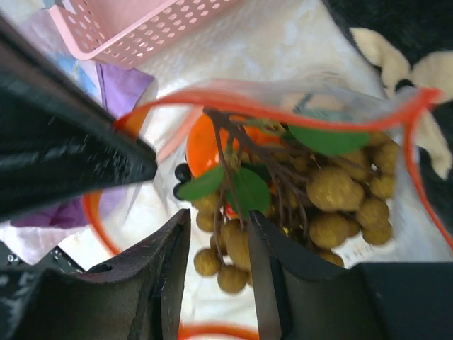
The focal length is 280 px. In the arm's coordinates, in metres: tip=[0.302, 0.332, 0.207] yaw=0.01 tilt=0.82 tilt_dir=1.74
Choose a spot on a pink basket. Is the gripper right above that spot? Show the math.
Pink basket: pixel (106, 31)
Spot straight below the gripper: (228, 200)
Gap right in the picture ≈ -0.177 m
Gap up in the picture ≈ 0.183 m
Picture right, in the arm's axes = (cos(yaw), sin(yaw)) = (cos(0.01), sin(0.01)) = (1.000, 0.010)
Picture up, in the arm's axes = (-sin(yaw), cos(yaw)) = (-0.010, 1.000)
Move = gap right · picture right + gap up · picture up = -0.177 · (1.000, 0.010) + 0.183 · (-0.010, 1.000) = (-0.179, 0.181) m
Goal = tip + move = (0.302, 0.332) + (-0.179, 0.181) = (0.123, 0.513) m
Distance to move = √((-0.179)² + 0.181²) = 0.255 m
Lined up (within 0.02 m)? 0.255 ≥ 0.02, so no
